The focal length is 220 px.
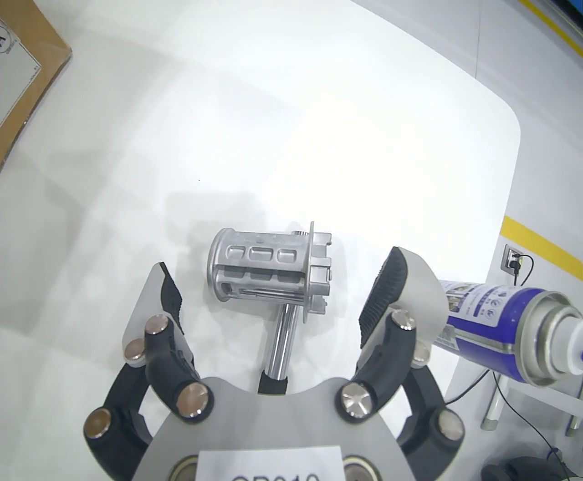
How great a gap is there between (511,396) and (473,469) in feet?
1.18

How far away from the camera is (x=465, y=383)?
0.84m

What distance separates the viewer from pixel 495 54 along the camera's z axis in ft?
3.41

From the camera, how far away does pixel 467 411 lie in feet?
2.77

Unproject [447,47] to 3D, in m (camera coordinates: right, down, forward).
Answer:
(0.828, -0.986, 0.979)

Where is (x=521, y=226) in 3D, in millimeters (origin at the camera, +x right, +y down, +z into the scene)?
(1153, -79, 971)

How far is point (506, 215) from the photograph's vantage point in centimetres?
95.9

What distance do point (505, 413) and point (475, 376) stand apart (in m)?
0.30

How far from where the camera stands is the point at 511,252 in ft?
3.07

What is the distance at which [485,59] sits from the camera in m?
1.02

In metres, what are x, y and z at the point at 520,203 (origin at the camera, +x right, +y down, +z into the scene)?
(1.171, -0.195, 0.983)

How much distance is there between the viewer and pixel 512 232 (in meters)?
0.96

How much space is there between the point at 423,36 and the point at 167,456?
157.2 centimetres

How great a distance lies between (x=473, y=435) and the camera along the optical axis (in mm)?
841

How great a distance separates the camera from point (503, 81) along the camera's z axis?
103.3 centimetres
